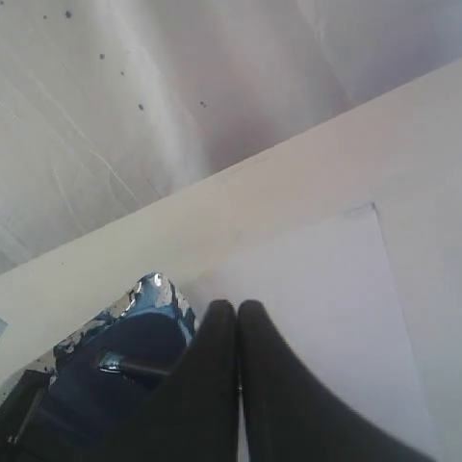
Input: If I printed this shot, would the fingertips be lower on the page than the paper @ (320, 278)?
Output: Yes.
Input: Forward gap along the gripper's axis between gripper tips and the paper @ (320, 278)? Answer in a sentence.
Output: Projected onto the approach axis, the distance from the fingertips to the paper @ (320, 278) comes to 0.283 m.
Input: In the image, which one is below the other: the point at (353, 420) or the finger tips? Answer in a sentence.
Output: The point at (353, 420) appears below the finger tips in the image.
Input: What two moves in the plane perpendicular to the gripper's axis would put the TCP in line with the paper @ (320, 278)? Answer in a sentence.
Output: The alignment correction needed for the paper @ (320, 278) in the gripper's frame is 0.087 m to the right and 0.136 m down.
